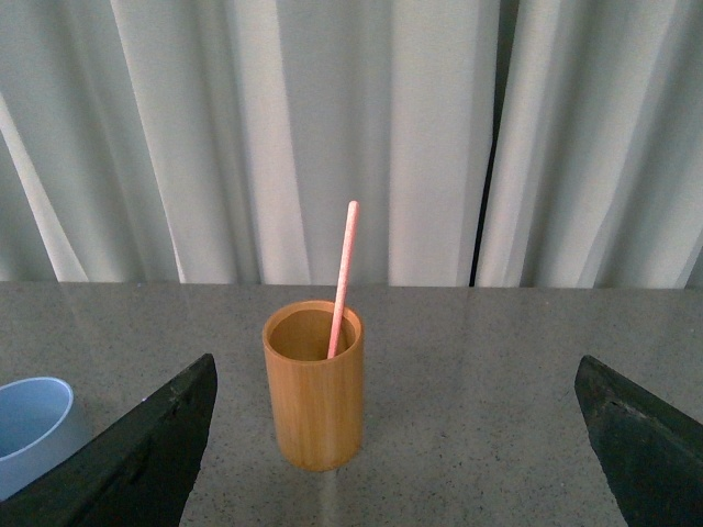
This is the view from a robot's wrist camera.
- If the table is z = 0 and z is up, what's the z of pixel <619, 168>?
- 7.3 inches
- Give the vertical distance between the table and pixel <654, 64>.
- 12.0 inches
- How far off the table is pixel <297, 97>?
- 10.7 inches
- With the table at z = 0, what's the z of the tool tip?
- 10.7 inches
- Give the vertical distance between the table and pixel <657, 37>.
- 13.0 inches
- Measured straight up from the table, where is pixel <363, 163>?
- 7.1 inches
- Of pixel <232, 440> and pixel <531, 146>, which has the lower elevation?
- pixel <232, 440>
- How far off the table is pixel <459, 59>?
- 12.2 inches
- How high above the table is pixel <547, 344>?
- 0.0 inches
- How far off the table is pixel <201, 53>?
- 12.5 inches
